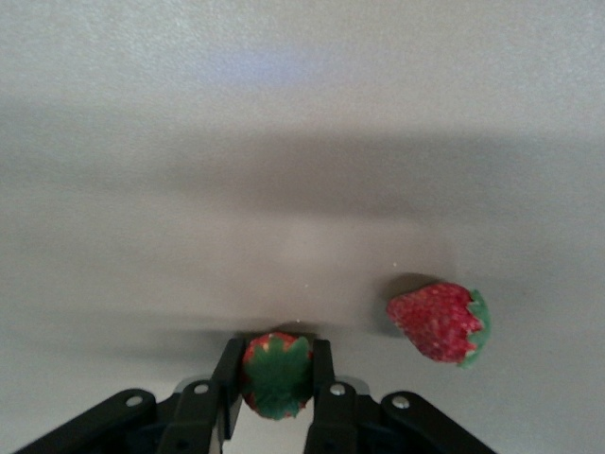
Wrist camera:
[request] What depth would a depth sensor at the camera report for the strawberry located at column 444, row 317 (cm)?
[reply] roughly 12.8 centimeters
[request] How wide is the strawberry located at column 444, row 317, for grasping purposes (cm)?
[reply] roughly 3.7 centimeters
